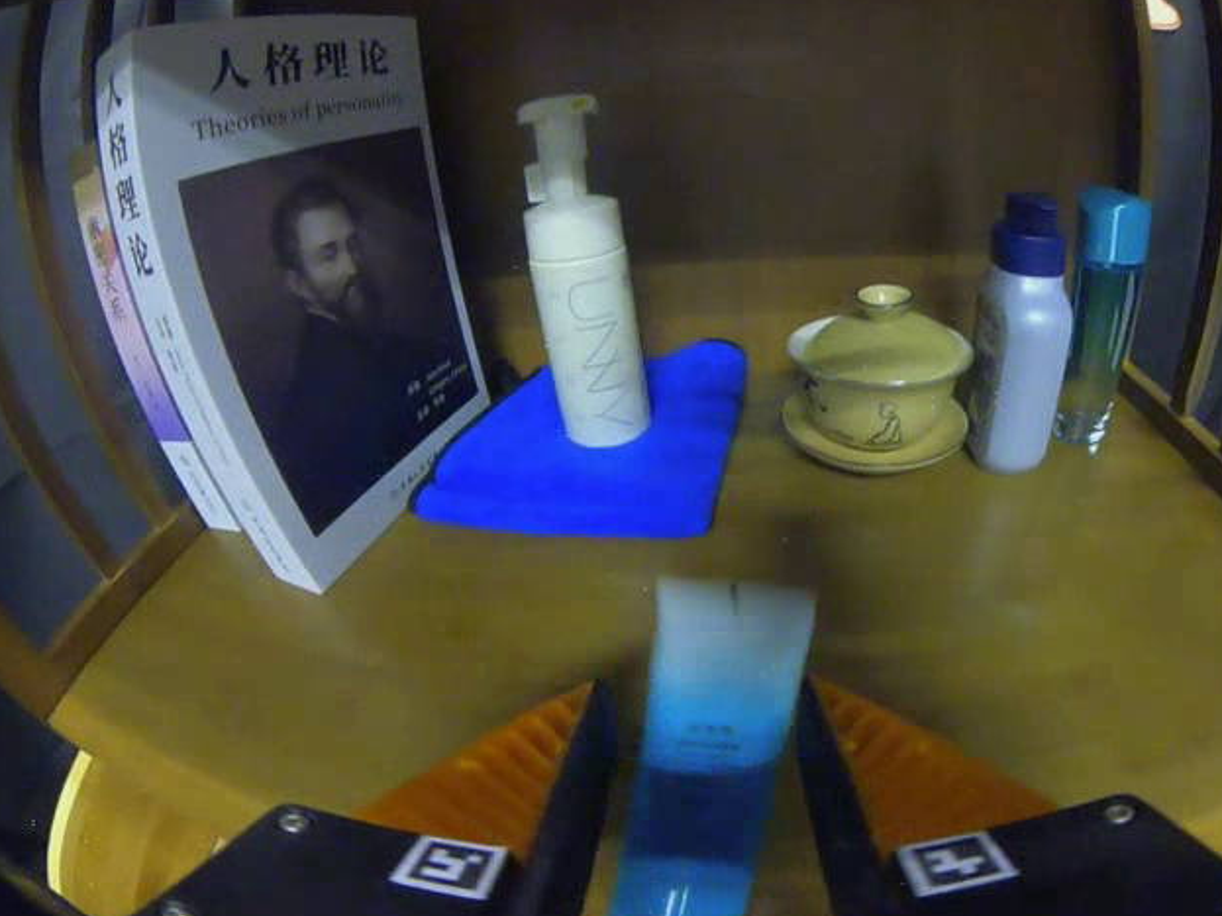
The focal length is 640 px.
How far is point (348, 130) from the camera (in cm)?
22.3
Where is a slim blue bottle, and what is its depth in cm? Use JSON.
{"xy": [1105, 314], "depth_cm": 25.4}
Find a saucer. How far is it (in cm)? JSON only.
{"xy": [881, 459], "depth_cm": 27.3}
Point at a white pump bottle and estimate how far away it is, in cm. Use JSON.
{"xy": [585, 291], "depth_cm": 27.1}
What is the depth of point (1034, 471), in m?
0.278
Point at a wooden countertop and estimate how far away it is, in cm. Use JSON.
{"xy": [1034, 612], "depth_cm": 19.9}
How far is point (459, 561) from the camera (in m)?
0.254
